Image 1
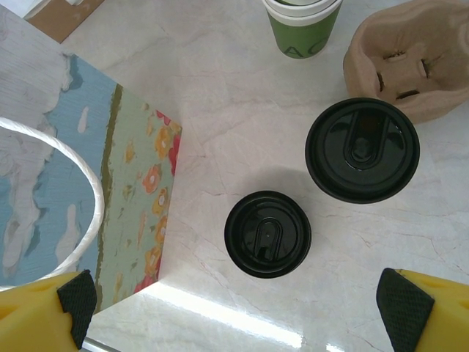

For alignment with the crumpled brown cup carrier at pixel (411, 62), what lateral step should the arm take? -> Right 183 mm
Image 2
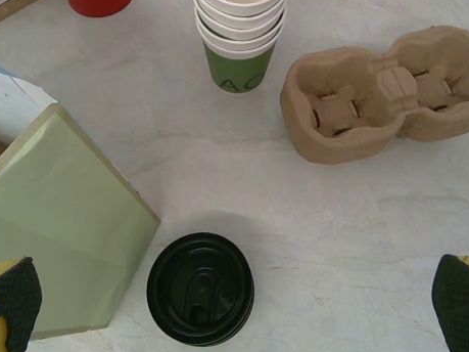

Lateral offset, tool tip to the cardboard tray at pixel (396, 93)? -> Right 156 mm
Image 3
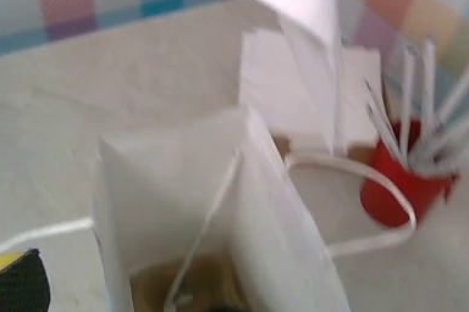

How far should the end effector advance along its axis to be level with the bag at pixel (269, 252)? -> Approx. 224 mm
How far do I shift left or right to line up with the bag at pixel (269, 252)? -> Left 7 mm
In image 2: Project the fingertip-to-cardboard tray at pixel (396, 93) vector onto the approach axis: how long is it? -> Approx. 290 mm
